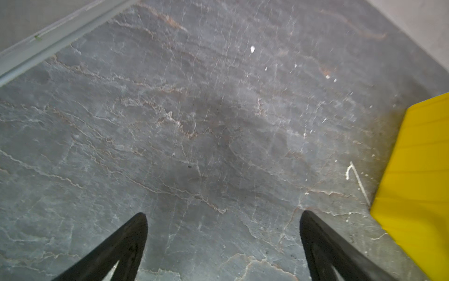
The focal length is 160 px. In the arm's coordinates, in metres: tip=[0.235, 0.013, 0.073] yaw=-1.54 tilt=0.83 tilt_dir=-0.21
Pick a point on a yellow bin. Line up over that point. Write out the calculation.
Yellow bin: at (410, 205)
Spot straight below the gripper: (206, 213)
Gap right in the image ≈ 0.216 m
Gap up in the image ≈ 0.003 m
Image right, in the arm's axes = (cos(yaw), sin(yaw)) = (cos(-1.54), sin(-1.54)) = (0.031, -1.000)
Image up, in the arm's axes = (-sin(yaw), cos(yaw)) = (1.000, 0.031)
Move = gap right × image right + gap up × image up = 0.216 × (0.031, -1.000) + 0.003 × (1.000, 0.031) = (0.010, -0.216) m
Goal = tip + move = (0.235, 0.013) + (0.010, -0.216) = (0.245, -0.203) m
Length of the move = √(0.010² + (-0.216)²) = 0.216 m
Lined up before the move (within 0.02 m)? 0.216 ≥ 0.02, so no
